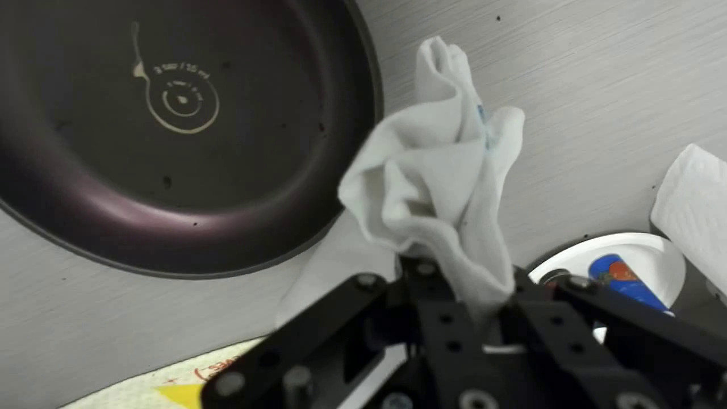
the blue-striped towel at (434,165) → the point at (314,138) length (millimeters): 258
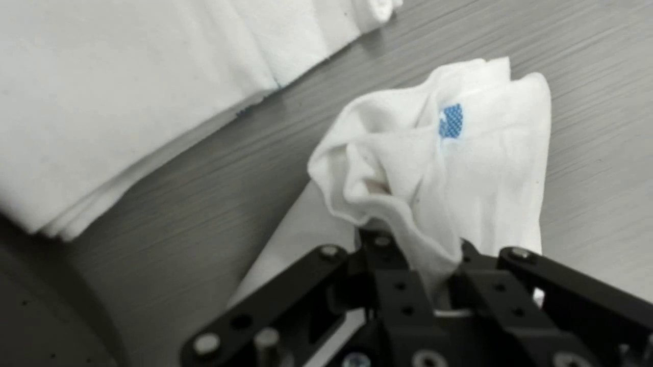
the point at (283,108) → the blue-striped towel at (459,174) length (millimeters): 82
